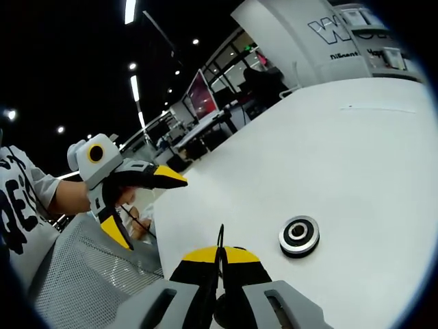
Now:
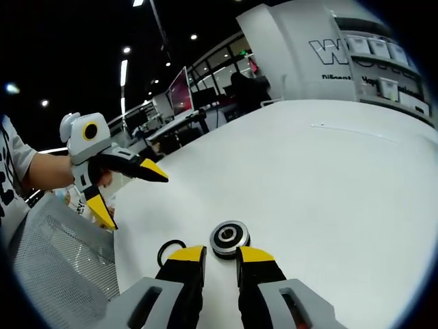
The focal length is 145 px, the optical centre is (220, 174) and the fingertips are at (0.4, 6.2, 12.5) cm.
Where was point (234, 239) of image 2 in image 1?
[305, 236]
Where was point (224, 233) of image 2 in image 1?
[293, 230]
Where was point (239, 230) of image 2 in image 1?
[309, 226]
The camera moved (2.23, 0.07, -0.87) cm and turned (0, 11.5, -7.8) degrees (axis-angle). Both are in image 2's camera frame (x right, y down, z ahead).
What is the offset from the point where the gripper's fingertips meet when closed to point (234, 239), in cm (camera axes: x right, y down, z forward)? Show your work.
Match in image 1: (305, 236)
Lens distortion: too large to triangulate
Depth by eye ≈ 13.1 cm
Right of the camera ≈ 1.3 cm
Down from the camera ≈ 6.3 cm
From the fingertips = (right, down, depth) - fingertips = (1.3, 6.3, 13.1) - (0.4, 6.2, 12.5) = (0.9, 0.1, 0.6) cm
Would the fingertips close on that exact spot? maybe
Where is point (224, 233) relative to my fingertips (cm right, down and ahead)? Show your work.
Match in image 1: (293, 230)
Lens distortion: too large to triangulate
Depth by eye ≈ 14.2 cm
Right of the camera ≈ 0.4 cm
Down from the camera ≈ 6.1 cm
From the fingertips = (right, down, depth) - fingertips = (0.4, 6.1, 14.2) - (0.4, 6.2, 12.5) = (0.0, -0.1, 1.7) cm
Would the fingertips close on that exact spot? no
